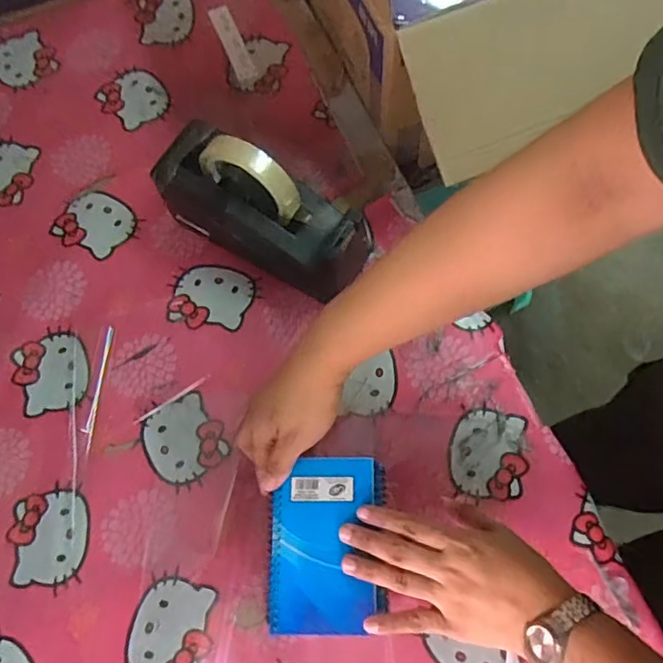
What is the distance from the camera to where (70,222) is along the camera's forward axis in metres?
0.604

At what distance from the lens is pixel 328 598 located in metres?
0.437

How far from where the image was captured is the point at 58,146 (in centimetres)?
63.8

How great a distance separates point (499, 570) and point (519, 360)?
3.235 feet

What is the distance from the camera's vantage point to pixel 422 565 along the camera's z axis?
42.2 cm

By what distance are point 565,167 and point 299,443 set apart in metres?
0.261

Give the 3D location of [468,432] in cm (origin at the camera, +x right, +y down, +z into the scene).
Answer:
(12.9, 9.5, 53.1)

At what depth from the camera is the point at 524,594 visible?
0.402m

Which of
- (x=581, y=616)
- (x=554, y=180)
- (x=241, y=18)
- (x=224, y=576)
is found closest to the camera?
(x=554, y=180)

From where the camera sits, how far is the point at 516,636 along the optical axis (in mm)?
400

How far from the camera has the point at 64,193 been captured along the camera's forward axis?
0.620m

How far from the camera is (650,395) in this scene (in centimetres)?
57.8

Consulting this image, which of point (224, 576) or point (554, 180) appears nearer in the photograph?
point (554, 180)

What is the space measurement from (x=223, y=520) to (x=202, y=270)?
0.249m

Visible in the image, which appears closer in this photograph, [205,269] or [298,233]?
[298,233]

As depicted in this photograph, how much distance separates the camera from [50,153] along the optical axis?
0.635 m

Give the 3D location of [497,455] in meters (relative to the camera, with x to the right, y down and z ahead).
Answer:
(0.155, 0.116, 0.525)

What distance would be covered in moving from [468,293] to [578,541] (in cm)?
27.4

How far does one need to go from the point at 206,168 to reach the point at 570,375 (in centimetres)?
107.7

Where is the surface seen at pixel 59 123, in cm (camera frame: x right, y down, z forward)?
(-31.3, -23.9, 64.7)

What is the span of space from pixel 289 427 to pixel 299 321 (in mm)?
170

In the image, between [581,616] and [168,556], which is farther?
[168,556]

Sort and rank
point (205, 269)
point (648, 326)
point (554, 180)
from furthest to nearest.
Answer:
1. point (648, 326)
2. point (205, 269)
3. point (554, 180)
